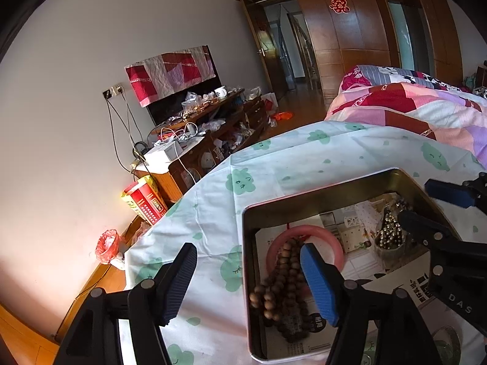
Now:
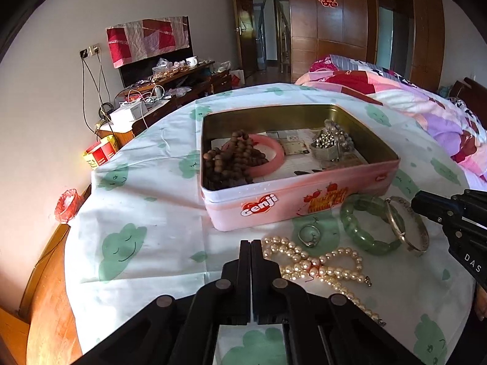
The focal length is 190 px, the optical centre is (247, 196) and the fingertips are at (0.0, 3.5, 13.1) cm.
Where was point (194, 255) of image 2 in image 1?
out of view
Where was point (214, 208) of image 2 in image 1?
[266, 363]
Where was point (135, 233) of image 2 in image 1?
[182, 357]
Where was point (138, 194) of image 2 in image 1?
[179, 309]
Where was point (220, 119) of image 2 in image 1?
[262, 207]
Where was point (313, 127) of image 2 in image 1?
[373, 198]
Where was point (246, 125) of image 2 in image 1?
[294, 205]
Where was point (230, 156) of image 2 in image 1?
[282, 285]
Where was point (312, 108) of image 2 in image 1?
[371, 179]
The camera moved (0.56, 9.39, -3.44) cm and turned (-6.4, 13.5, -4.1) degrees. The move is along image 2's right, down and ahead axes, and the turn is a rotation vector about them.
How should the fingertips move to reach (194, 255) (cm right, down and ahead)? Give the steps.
In image 1: out of view, so can't triangulate
Estimated depth ~ 14.0 cm
Right of the camera ~ -4.2 cm
Down from the camera ~ 4.6 cm
From the fingertips = (right, down, depth) - fingertips = (-4.2, 4.6, 14.0) - (0.0, 3.5, 13.1) = (-4.2, 1.1, 0.9) cm
Is that point where the fingertips would close? maybe
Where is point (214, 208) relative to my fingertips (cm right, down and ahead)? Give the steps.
In image 1: (266, 363)
Lens distortion: too large to triangulate
Estimated depth ~ 13.9 cm
Right of the camera = (x - centre x) * depth / focal length = (214 - 247) * 13.9 / 190 = -2.4 cm
Down from the camera = (y - centre y) * depth / focal length = (208 - 196) * 13.9 / 190 = 0.9 cm
From the fingertips = (right, down, depth) - fingertips = (-2.4, 0.9, 13.9) - (0.0, 3.5, 13.1) = (-2.4, -2.6, 0.8) cm
Is that point where the fingertips would close? no
